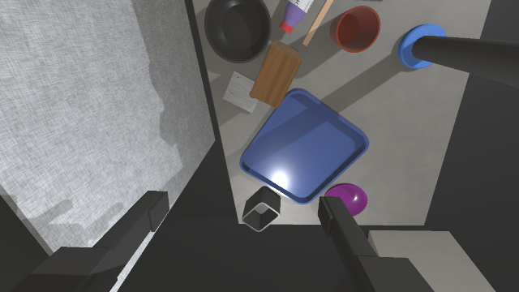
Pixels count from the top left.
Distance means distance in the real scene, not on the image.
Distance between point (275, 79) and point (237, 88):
214 millimetres
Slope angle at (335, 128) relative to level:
0°
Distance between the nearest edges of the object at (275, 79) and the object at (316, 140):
24 millimetres
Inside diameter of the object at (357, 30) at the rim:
70 millimetres
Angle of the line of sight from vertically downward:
29°
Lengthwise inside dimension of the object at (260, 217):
101 millimetres
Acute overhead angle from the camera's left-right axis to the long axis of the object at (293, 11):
60°
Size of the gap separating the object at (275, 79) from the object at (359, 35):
71 millimetres
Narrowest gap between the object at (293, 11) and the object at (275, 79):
24 millimetres
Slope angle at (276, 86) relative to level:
0°
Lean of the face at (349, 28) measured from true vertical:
90°
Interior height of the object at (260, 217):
74 millimetres
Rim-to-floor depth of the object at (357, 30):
109 millimetres
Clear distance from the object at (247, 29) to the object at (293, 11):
19 millimetres
